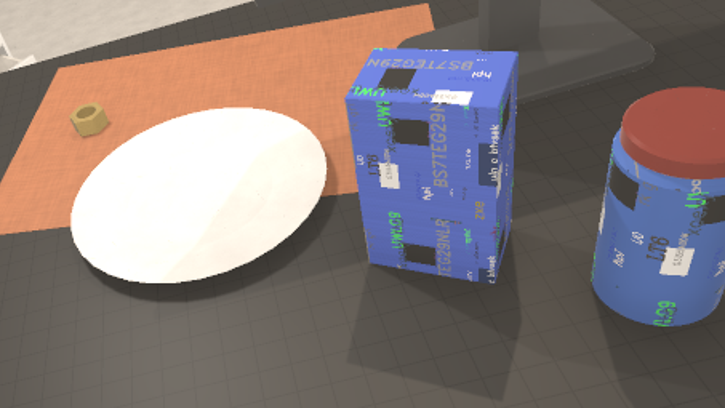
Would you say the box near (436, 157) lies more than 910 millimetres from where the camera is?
No

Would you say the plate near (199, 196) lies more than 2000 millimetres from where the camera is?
No

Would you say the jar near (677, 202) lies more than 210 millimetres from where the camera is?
Yes

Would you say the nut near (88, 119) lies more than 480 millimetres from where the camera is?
Yes

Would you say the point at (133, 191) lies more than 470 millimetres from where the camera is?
Yes

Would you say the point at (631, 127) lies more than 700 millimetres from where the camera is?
No

